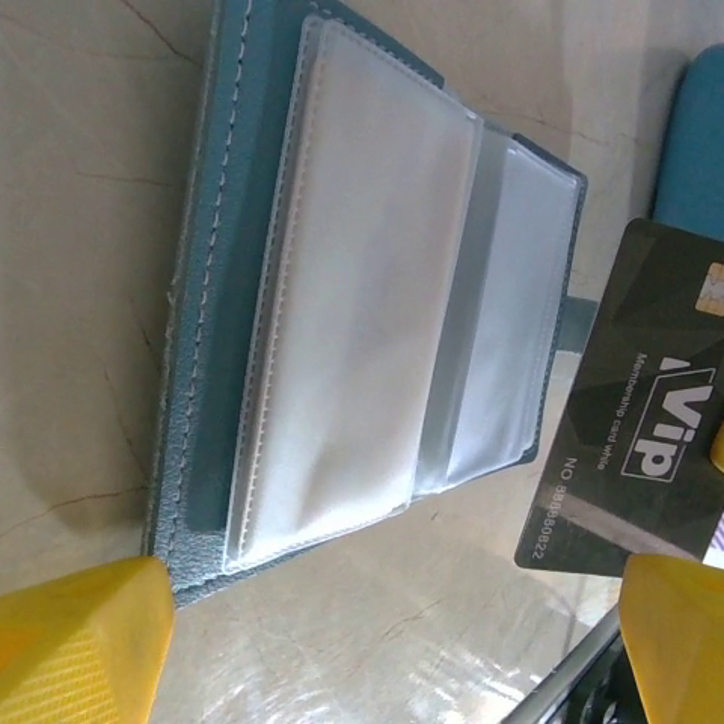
Swiping the credit card located at (x=655, y=408) away from the gripper: left or right, from the camera's view?
Right
Cropping away the half of the image without the credit card located at (x=655, y=408), which half would be kept, left or right?
Right
